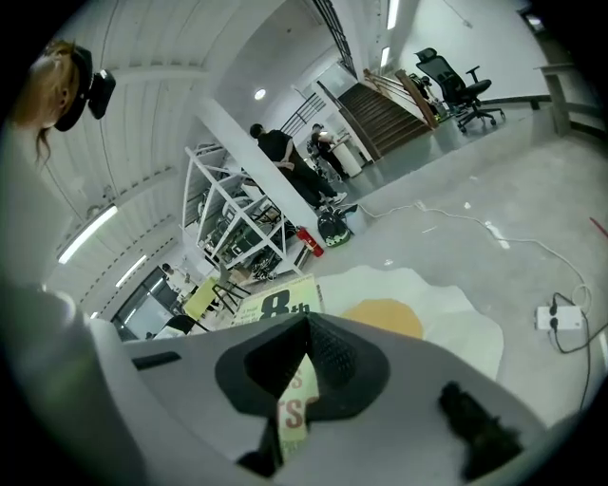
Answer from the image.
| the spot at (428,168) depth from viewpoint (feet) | 3.4 |
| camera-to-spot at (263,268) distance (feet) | 7.0 |
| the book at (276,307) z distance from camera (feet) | 0.8 |
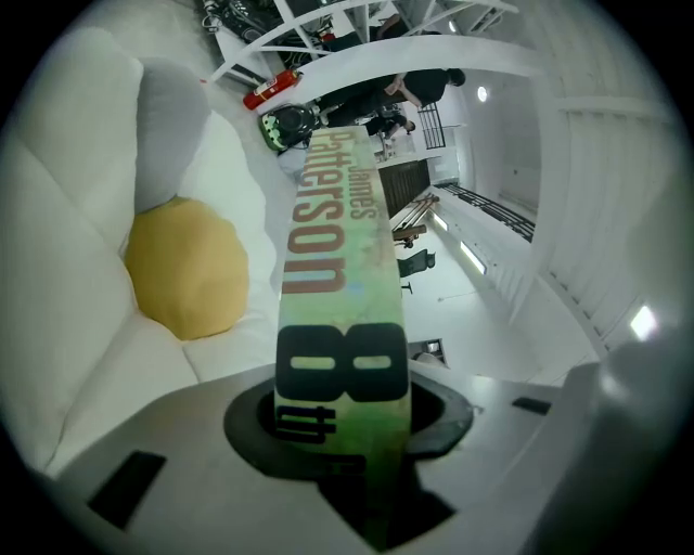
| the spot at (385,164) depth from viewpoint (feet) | 9.1 |
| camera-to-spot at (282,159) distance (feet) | 3.9 |
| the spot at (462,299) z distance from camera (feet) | 10.4 |
